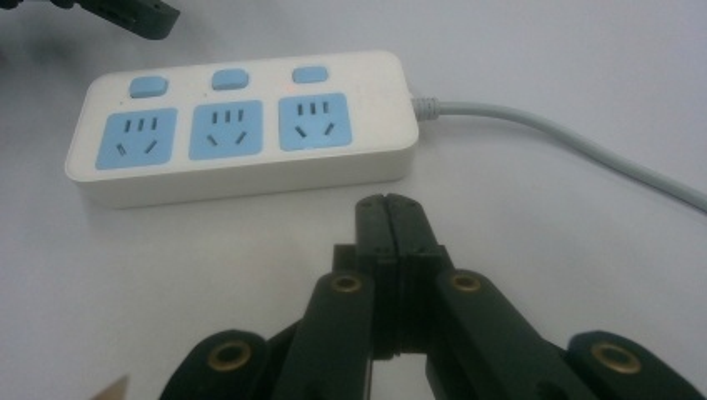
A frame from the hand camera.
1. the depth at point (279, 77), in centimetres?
Measured from the camera, point (279, 77) is 19.2 centimetres away.
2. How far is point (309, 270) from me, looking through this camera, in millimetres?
The distance between the lens and point (309, 270) is 171 millimetres.
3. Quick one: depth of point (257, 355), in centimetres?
The camera is separated from point (257, 355) by 5.7 centimetres.
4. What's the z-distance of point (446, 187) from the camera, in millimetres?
Point (446, 187) lies at roughly 194 millimetres from the camera.
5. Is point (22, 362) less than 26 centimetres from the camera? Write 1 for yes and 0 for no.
1
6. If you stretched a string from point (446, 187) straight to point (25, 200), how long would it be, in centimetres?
In the real scene, point (446, 187) and point (25, 200) are separated by 22.0 centimetres, point to point.
